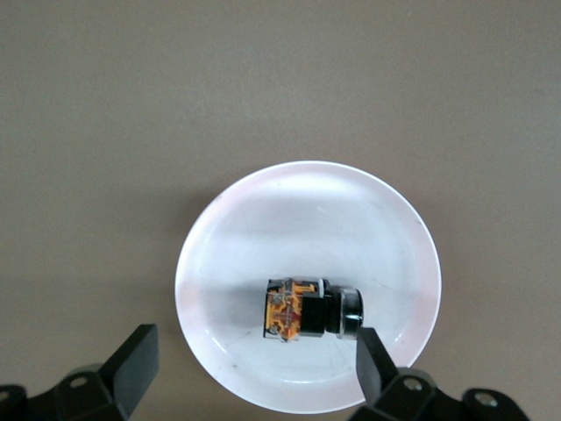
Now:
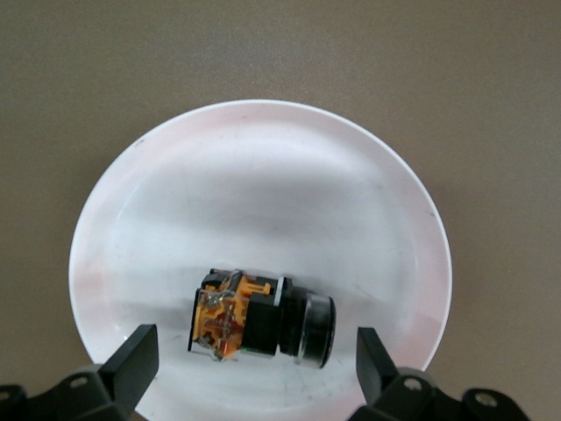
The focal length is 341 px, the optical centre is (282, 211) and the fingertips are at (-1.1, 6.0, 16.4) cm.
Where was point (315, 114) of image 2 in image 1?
[331, 166]
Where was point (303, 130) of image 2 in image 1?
[324, 176]
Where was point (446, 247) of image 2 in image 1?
[433, 247]
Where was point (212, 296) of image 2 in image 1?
[276, 296]
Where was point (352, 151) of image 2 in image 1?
[359, 186]
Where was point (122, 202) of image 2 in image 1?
[203, 240]
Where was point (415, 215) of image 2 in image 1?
[408, 225]
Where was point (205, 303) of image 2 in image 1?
[272, 301]
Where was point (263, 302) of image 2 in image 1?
[312, 296]
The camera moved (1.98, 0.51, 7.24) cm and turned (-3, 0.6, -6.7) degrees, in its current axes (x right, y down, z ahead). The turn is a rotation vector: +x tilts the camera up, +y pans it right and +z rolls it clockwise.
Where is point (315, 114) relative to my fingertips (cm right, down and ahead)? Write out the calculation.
Same point in image 1: (331, 166)
Lens distortion: small
Corrected for the turn = (331, 166) rotated by (3, -0.6, 6.7) degrees = (334, 154)
Shift in y = 154 - 114 = 40 px
Pixels from centre = 154 - 211 = -57 px
Depth = (focal length · move down - pixels from centre · move ahead) / shift = (341 · 0.51 - (-57) · 7.24) / 40 = (173.91 - (-412.68)) / 40 = 586.59 / 40 = 14.7 cm
Right of the camera = (x - centre x) · depth / focal length = (315 - 282) · 14.7 / 341 = 1.4 cm
Down from the camera = (y - centre y) · depth / focal length = (114 - 211) · 14.7 / 341 = -4.2 cm
From the fingertips = (right, down, depth) - fingertips = (1.4, -4.2, 14.7) - (-1.1, 6.0, 16.4) = (2.5, -10.2, -1.7) cm
Between the fingers? no
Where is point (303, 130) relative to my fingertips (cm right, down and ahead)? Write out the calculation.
Same point in image 1: (324, 176)
Lens distortion: small
Corrected for the turn = (324, 176) rotated by (3, -0.6, 6.7) degrees = (326, 163)
Shift in y = 163 - 130 = 33 px
Pixels from centre = 163 - 211 = -48 px
Depth = (focal length · move down - pixels from centre · move ahead) / shift = (341 · 0.51 - (-48) · 7.24) / 33 = (173.91 - (-347.52)) / 33 = 521.43 / 33 = 15.8 cm
Right of the camera = (x - centre x) · depth / focal length = (303 - 282) · 15.8 / 341 = 1.0 cm
Down from the camera = (y - centre y) · depth / focal length = (130 - 211) · 15.8 / 341 = -3.8 cm
From the fingertips = (right, down, depth) - fingertips = (1.0, -3.8, 15.8) - (-1.1, 6.0, 16.4) = (2.1, -9.8, -0.6) cm
Between the fingers? no
